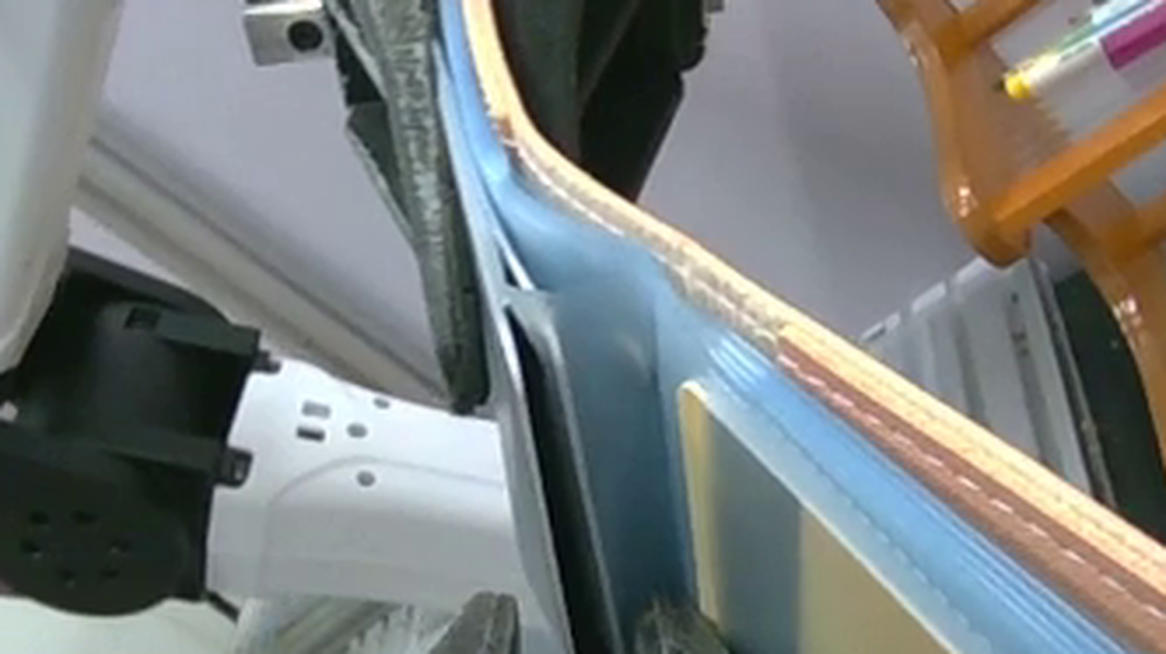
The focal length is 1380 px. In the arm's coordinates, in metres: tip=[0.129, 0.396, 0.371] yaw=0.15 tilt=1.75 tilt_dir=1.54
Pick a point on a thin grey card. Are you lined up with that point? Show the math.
Thin grey card: pixel (565, 498)
Spot straight below the gripper: below the image
Gap right in the image ≈ 0.012 m
Gap up in the image ≈ -0.003 m
Image right, in the arm's axes = (cos(yaw), sin(yaw)) = (cos(0.15), sin(0.15)) = (0.989, 0.149)
Image up, in the arm's axes = (-sin(yaw), cos(yaw)) = (-0.149, 0.989)
Move = gap right × image right + gap up × image up = 0.012 × (0.989, 0.149) + (-0.003) × (-0.149, 0.989) = (0.012, -0.001) m
Goal = tip + move = (0.129, 0.396) + (0.012, -0.001) = (0.141, 0.395) m
Distance to move = √(0.012² + (-0.001)²) = 0.012 m
Lined up (within 0.02 m)? 0.012 < 0.02, so yes
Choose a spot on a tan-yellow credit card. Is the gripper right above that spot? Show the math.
Tan-yellow credit card: pixel (912, 627)
Spot straight below the gripper: below the image
Gap right in the image ≈ 0.040 m
Gap up in the image ≈ -0.036 m, after correcting for the viewing angle (in raw pixels, the point is above the landing spot)
Image right, in the arm's axes = (cos(yaw), sin(yaw)) = (cos(0.15), sin(0.15)) = (0.989, 0.149)
Image up, in the arm's axes = (-sin(yaw), cos(yaw)) = (-0.149, 0.989)
Move = gap right × image right + gap up × image up = 0.040 × (0.989, 0.149) + (-0.036) × (-0.149, 0.989) = (0.045, -0.030) m
Goal = tip + move = (0.129, 0.396) + (0.045, -0.030) = (0.174, 0.366) m
Distance to move = √(0.045² + (-0.030)²) = 0.054 m
Lined up (within 0.02 m)? 0.054 ≥ 0.02, so no
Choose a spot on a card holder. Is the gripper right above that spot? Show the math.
Card holder: pixel (1090, 533)
Spot straight below the gripper: below the image
Gap right in the image ≈ 0.055 m
Gap up in the image ≈ -0.039 m, after correcting for the viewing angle (in raw pixels, the point is above the landing spot)
Image right, in the arm's axes = (cos(yaw), sin(yaw)) = (cos(0.15), sin(0.15)) = (0.989, 0.149)
Image up, in the arm's axes = (-sin(yaw), cos(yaw)) = (-0.149, 0.989)
Move = gap right × image right + gap up × image up = 0.055 × (0.989, 0.149) + (-0.039) × (-0.149, 0.989) = (0.060, -0.030) m
Goal = tip + move = (0.129, 0.396) + (0.060, -0.030) = (0.189, 0.366) m
Distance to move = √(0.060² + (-0.030)²) = 0.067 m
Lined up (within 0.02 m)? 0.067 ≥ 0.02, so no
